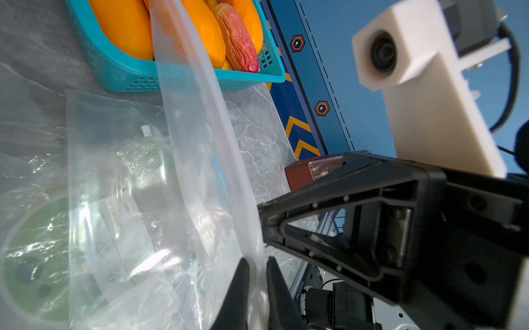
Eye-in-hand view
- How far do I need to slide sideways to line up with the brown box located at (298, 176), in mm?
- Roughly 105 millimeters to the right.
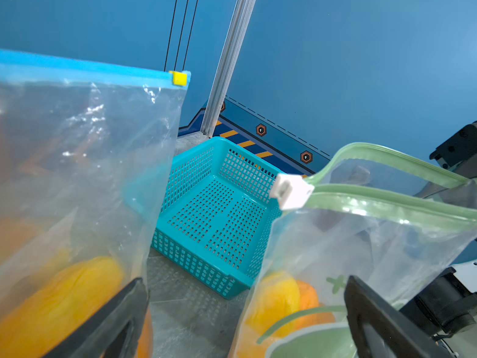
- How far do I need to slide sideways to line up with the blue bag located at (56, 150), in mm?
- Roughly 97 millimeters to the left.
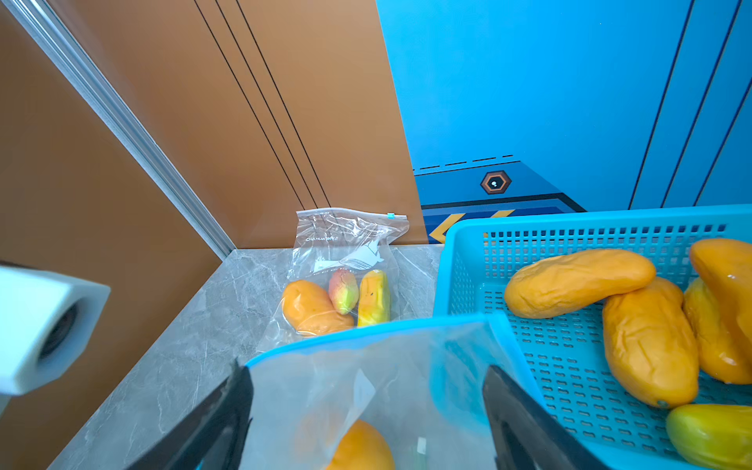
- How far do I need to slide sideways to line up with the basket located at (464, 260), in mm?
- Roughly 144 millimeters to the right.
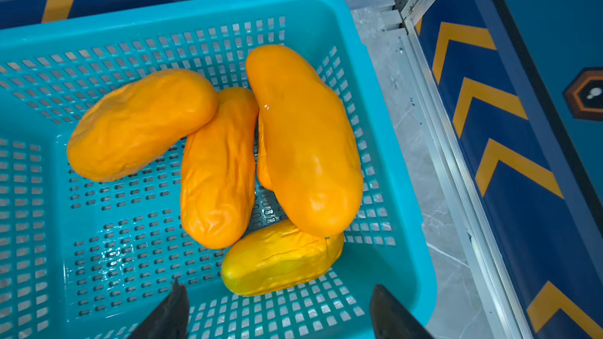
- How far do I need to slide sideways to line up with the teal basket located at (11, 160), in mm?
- Roughly 247 millimeters to the left.
